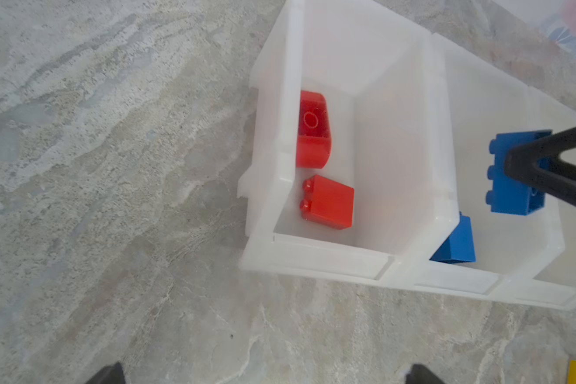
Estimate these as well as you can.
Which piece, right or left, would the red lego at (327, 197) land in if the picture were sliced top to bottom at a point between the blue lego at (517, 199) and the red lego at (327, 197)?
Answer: left
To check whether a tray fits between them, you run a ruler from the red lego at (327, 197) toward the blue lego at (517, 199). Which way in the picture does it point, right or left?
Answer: right
